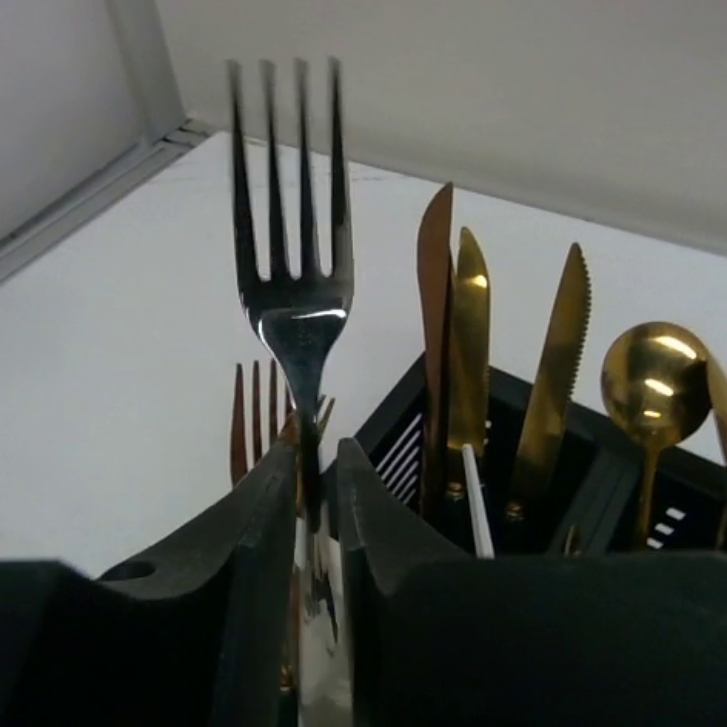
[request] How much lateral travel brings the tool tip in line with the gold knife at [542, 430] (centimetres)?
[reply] 9.0 cm right.
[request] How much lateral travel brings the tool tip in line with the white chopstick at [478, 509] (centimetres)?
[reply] 6.5 cm right.
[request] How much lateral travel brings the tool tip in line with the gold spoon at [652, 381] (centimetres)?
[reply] 12.6 cm right.
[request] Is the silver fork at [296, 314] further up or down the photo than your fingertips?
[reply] Up.
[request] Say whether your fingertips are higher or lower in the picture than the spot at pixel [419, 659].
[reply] Higher.
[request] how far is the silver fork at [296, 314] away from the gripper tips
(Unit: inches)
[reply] 1.4 in.
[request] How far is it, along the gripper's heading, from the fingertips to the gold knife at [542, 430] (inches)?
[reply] 2.4 in.
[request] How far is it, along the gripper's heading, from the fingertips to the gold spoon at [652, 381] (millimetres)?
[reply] 65 mm.
